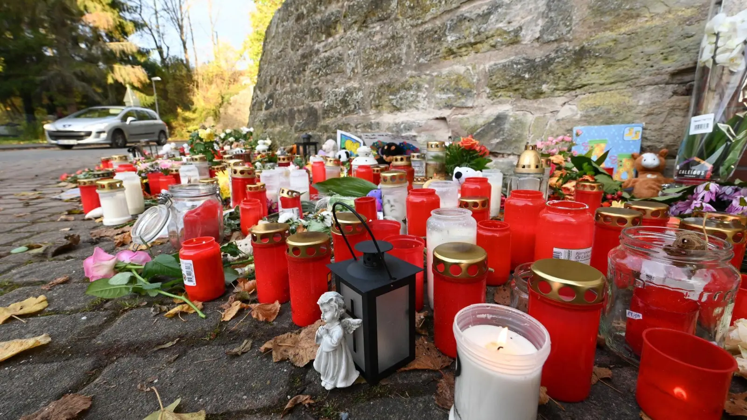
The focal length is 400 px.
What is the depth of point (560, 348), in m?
0.34
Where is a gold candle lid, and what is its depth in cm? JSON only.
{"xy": [567, 282], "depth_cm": 32.2}
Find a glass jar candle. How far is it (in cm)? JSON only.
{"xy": [567, 323], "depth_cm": 33.7}
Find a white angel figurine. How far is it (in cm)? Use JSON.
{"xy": [334, 343], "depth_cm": 35.0}
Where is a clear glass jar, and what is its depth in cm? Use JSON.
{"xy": [667, 288], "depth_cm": 37.4}
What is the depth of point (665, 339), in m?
0.35
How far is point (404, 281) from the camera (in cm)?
37.4
